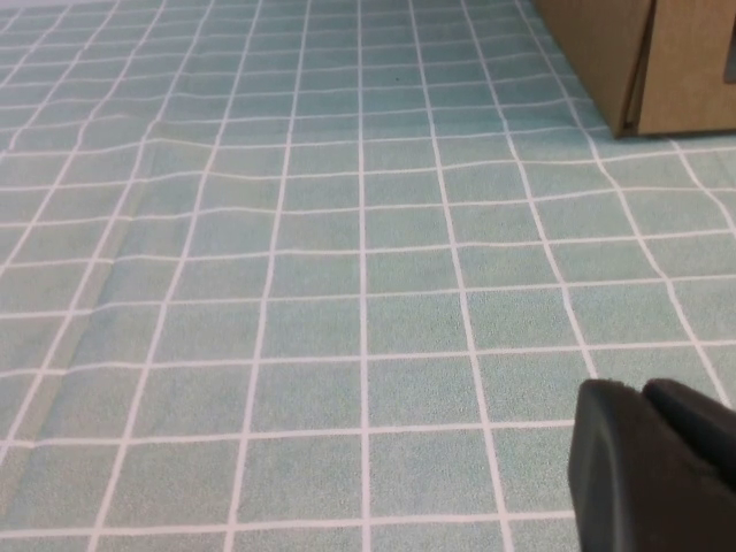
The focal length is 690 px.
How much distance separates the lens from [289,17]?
2.002 ft

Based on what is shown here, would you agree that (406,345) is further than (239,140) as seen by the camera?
No

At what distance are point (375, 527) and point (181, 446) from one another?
0.082m

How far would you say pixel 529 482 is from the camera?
248 mm

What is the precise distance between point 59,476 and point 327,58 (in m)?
0.383

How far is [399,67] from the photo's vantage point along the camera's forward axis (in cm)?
52.1

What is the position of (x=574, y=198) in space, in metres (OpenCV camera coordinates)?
(0.116, -0.047, 0.381)

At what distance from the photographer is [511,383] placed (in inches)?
11.13

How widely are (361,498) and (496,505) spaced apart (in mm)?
47

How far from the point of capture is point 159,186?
409mm

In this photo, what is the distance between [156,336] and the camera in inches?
12.36

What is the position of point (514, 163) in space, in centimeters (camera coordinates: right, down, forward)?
(9.0, -7.1, 41.1)

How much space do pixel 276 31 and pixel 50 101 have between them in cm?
19.1

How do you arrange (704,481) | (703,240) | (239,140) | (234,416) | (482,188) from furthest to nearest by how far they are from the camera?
(239,140)
(482,188)
(703,240)
(234,416)
(704,481)

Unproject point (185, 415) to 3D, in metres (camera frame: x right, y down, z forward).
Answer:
(-0.070, 0.052, 0.278)

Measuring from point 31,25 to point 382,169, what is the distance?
40.7cm

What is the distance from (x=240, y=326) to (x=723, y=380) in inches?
8.00

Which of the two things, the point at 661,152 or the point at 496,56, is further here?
the point at 496,56

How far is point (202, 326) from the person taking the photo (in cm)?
31.8

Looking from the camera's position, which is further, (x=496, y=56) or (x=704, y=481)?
(x=496, y=56)

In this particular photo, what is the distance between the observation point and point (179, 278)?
1.128ft

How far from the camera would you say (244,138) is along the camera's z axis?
1.474ft

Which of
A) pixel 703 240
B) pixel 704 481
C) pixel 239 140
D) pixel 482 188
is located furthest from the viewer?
pixel 239 140
